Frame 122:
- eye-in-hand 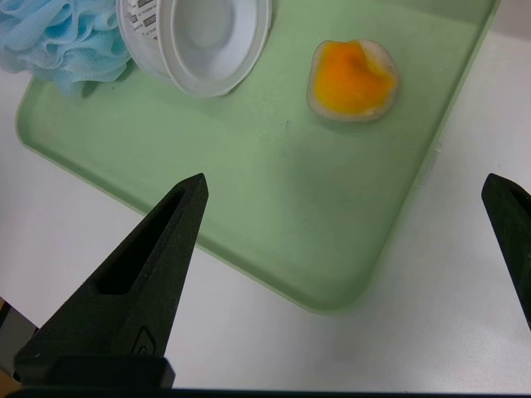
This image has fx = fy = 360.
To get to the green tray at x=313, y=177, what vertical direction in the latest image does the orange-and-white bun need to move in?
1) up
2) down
2) down

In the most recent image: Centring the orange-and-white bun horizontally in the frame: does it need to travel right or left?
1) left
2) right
1) left

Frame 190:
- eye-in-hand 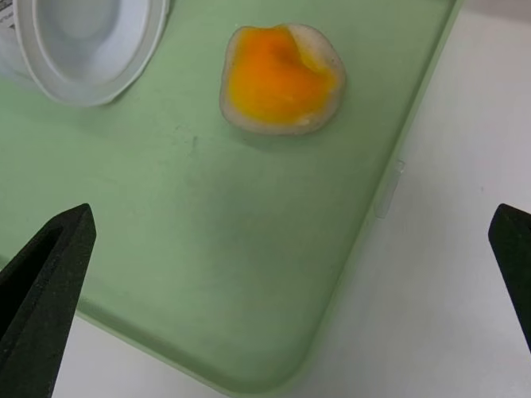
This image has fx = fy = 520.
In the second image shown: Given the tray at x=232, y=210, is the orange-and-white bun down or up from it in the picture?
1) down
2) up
2) up

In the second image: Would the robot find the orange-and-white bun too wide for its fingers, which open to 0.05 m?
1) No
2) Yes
2) Yes

